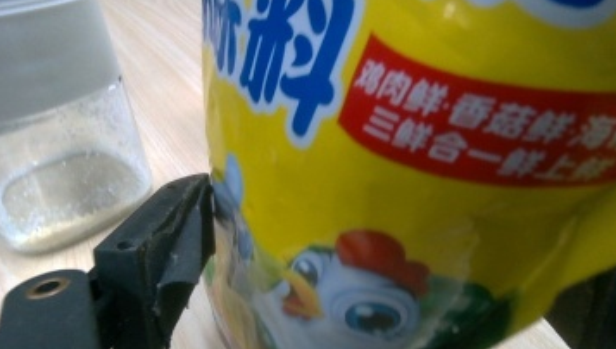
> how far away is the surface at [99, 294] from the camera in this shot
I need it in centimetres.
Depth: 7 centimetres.
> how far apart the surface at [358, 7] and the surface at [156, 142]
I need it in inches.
~9 inches
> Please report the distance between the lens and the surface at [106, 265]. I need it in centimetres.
6 centimetres.
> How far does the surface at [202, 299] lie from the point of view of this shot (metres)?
The depth is 0.16 metres.
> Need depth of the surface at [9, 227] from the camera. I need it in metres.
0.17 metres, roughly.
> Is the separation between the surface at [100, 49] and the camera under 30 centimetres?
yes
